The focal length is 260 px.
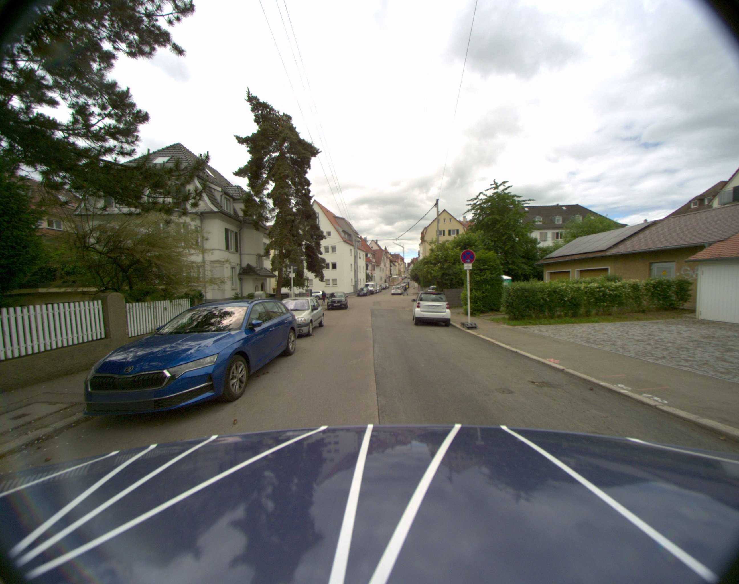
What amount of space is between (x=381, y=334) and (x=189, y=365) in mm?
7014

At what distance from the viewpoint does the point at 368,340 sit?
873 cm

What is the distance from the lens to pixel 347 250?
45274 millimetres

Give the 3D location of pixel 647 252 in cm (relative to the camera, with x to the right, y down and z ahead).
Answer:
(1450, -220, 1359)

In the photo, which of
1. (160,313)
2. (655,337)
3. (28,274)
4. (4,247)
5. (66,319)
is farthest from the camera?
(655,337)

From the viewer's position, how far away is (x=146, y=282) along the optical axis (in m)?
7.92

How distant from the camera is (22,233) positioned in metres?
4.04

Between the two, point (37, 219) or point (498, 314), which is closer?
point (37, 219)

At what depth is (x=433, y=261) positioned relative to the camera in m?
20.2

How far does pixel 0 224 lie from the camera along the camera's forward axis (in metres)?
3.81

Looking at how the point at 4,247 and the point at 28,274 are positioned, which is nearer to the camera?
the point at 4,247

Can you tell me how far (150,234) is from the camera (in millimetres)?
7055

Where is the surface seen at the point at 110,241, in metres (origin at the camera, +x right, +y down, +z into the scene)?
(-6.73, -1.38, 6.70)

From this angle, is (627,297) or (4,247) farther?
(627,297)

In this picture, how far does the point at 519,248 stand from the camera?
26472 mm

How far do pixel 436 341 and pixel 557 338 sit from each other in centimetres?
380

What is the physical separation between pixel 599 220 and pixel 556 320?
77.2 feet

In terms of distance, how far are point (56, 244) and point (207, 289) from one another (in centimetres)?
334

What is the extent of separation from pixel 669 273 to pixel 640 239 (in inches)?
114

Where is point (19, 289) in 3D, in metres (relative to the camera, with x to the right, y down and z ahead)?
(-6.00, -0.10, 4.43)

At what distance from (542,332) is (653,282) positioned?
704 cm

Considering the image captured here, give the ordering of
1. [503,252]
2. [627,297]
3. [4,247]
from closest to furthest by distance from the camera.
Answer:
[4,247], [627,297], [503,252]

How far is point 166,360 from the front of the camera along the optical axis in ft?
11.2
